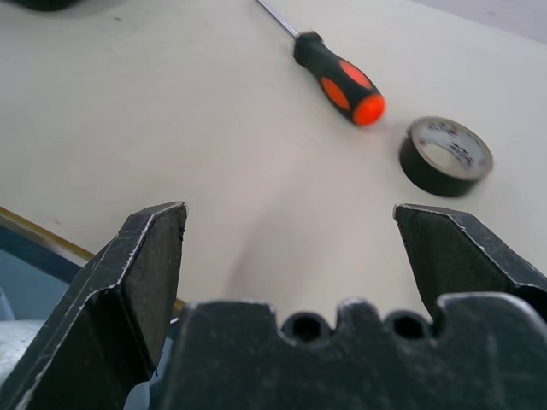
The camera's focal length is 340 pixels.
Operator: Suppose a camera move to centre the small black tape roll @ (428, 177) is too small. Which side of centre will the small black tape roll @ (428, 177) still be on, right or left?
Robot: Right.
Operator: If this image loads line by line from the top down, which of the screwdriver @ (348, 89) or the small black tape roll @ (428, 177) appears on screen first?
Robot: The screwdriver.
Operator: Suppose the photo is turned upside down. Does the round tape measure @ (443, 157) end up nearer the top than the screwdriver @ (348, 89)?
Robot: Yes.
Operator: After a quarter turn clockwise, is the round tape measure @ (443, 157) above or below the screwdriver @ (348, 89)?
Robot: Below.
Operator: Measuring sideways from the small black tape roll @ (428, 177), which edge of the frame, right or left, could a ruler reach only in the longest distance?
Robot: Left.
